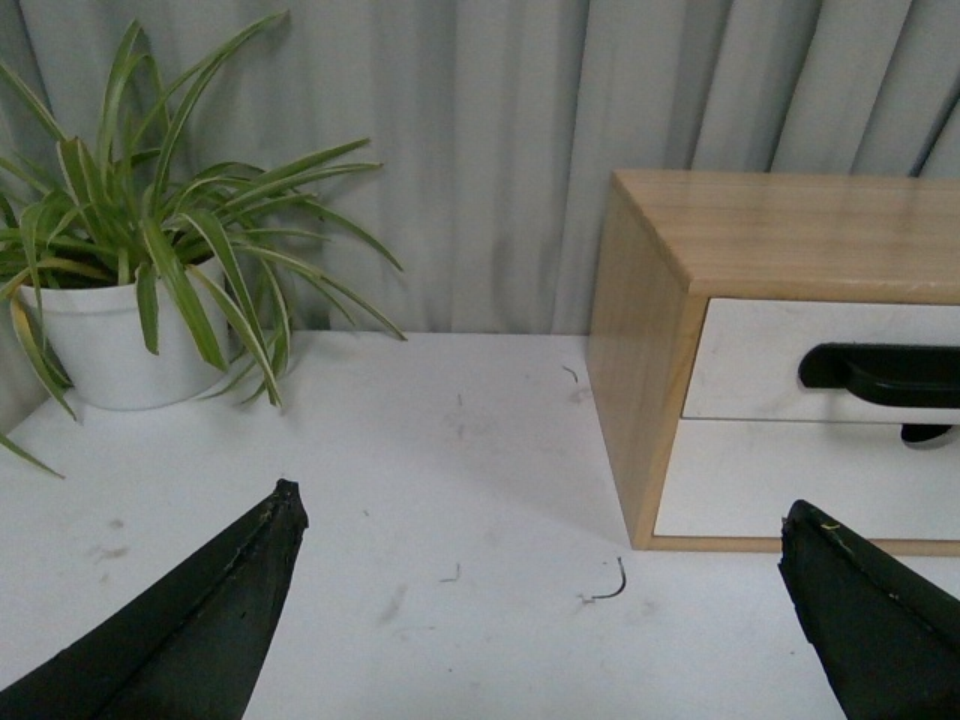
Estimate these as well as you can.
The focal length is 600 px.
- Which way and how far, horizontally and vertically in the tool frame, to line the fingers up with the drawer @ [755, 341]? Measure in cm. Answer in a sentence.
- The sideways and vertical offset from the gripper's axis to the drawer @ [755, 341] is 14.6 cm to the right and 8.5 cm down.
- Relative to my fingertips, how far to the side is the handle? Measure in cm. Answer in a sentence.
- The side offset from the fingertips to the handle works out to 22.2 cm to the right.
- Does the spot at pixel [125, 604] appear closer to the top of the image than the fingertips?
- No.
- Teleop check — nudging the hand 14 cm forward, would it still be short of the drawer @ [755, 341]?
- yes
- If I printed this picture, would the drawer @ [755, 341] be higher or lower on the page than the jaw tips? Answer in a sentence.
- In the picture, the drawer @ [755, 341] appears higher than the jaw tips.
